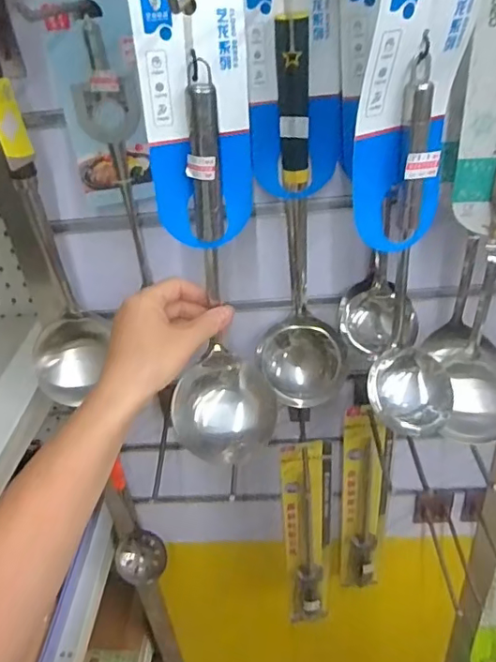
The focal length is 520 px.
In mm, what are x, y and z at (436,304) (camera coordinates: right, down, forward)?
(194, -28, 546)

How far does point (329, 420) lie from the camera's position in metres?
0.631

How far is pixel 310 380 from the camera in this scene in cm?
53.8

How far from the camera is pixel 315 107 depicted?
0.421 meters

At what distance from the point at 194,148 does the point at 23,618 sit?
0.332m

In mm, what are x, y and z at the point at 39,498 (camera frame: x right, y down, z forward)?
(-136, 109, 340)

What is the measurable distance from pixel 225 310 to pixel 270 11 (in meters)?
0.232

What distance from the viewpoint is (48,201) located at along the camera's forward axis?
48.4cm

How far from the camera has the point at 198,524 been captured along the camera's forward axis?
0.741 meters

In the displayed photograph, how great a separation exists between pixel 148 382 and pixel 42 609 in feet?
0.547

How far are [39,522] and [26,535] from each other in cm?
1.0

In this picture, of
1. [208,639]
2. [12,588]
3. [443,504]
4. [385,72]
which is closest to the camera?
[385,72]

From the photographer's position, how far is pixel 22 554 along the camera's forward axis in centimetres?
33.3

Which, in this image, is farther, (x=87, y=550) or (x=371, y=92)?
(x=87, y=550)

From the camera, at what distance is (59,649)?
0.663 metres

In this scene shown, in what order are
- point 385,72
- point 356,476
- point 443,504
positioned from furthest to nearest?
point 443,504 → point 356,476 → point 385,72

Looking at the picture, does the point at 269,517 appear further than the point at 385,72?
Yes

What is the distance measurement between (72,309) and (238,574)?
893 millimetres

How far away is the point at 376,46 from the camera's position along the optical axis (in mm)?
282

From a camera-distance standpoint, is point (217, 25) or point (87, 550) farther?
point (87, 550)

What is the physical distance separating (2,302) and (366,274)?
501mm

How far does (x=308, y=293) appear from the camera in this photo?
0.523 meters

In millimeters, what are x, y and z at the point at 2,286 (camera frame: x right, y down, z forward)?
(-337, -61, 703)
